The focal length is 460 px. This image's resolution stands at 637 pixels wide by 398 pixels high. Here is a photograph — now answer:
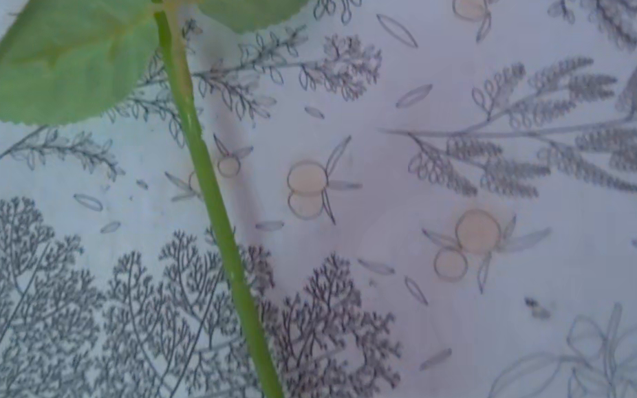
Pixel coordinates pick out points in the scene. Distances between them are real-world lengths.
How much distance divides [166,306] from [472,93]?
0.102m

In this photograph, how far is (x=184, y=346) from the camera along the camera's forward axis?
12.7 cm

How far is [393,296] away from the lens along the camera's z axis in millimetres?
128

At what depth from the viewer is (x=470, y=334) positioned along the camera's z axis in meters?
0.127

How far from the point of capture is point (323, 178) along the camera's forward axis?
0.428 feet

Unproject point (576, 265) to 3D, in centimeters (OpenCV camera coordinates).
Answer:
(6.8, 1.6, 12.8)

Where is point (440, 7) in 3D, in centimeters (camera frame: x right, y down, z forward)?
(3.5, -5.2, 13.4)

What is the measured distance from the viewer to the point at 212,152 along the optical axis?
0.431ft

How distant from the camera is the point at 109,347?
0.127m

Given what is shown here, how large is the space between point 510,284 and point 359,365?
45mm

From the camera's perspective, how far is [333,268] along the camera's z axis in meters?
0.128

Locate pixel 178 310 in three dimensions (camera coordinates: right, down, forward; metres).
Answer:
(-0.039, 0.029, 0.128)

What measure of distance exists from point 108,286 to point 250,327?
0.042 meters

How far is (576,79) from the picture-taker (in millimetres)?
132

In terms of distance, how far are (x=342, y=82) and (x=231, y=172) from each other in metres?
0.040

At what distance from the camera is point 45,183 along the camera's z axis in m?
0.131

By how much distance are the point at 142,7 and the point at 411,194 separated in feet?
0.284

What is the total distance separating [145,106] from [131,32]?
0.021m
